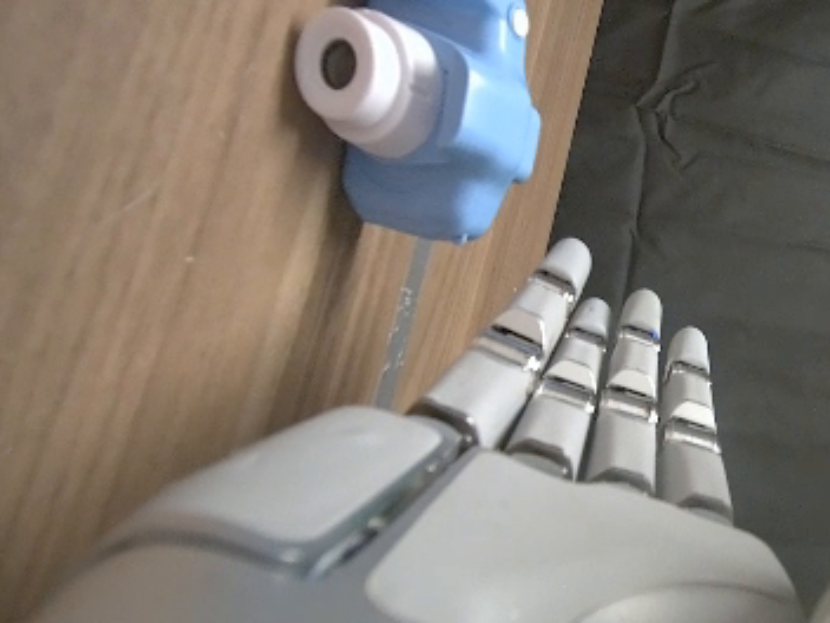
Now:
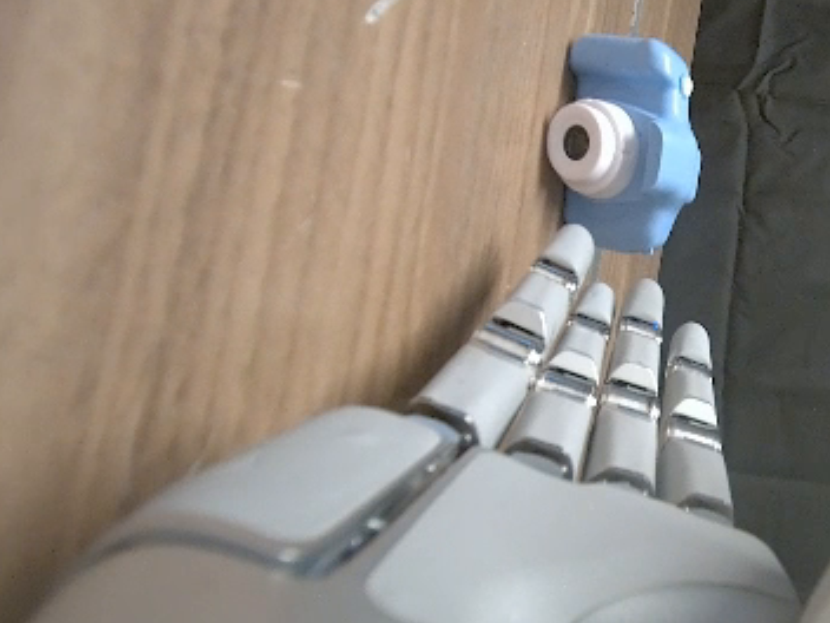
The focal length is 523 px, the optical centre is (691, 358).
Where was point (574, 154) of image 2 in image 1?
[335, 81]
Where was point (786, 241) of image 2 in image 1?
[681, 270]
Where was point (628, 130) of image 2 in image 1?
[423, 61]
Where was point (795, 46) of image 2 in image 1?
[700, 70]
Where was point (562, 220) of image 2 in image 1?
[341, 186]
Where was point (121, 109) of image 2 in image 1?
out of view
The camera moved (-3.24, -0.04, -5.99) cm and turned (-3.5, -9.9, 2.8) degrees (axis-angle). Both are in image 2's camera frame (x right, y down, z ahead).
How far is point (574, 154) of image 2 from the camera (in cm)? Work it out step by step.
In image 1: (335, 81)
Lens distortion: small, but non-square pixels can throw off triangulation
Estimated depth ≈ 23.5 cm
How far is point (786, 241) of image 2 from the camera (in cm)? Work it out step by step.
In image 1: (681, 270)
Lens distortion: small, but non-square pixels can throw off triangulation
Estimated depth ≈ 70.1 cm
